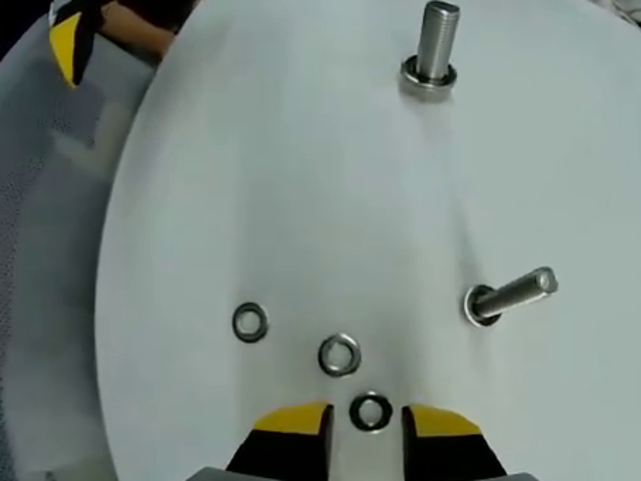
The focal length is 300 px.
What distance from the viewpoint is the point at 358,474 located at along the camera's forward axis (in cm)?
10.4

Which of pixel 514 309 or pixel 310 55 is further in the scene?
pixel 310 55

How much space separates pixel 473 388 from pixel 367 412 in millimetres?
50

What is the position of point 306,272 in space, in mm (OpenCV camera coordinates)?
(-7, 15, 141)

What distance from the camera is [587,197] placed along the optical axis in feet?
0.434

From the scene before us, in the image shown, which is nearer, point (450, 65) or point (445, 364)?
point (445, 364)

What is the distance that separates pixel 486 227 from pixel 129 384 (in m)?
0.216

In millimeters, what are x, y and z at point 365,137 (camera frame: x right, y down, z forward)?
(24, -59, 164)

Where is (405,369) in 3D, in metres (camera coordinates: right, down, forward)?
(0.036, 0.056, 0.119)

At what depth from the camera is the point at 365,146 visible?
0.530 feet

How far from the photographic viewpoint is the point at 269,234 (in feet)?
0.496

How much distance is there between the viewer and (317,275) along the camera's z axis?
5.50 inches

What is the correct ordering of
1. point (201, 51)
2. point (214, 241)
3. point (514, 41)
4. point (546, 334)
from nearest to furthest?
point (546, 334) < point (214, 241) < point (514, 41) < point (201, 51)

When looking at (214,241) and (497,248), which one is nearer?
(497,248)

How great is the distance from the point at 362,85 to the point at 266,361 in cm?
17.4

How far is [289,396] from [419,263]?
86 millimetres

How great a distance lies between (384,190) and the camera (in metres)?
0.150

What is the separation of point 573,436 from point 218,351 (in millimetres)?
192

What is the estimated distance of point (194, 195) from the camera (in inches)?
6.63

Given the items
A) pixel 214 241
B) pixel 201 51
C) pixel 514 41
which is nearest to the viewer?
pixel 214 241

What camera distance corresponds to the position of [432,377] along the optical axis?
116 millimetres

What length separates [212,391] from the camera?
0.128 metres

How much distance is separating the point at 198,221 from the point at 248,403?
10.1 centimetres
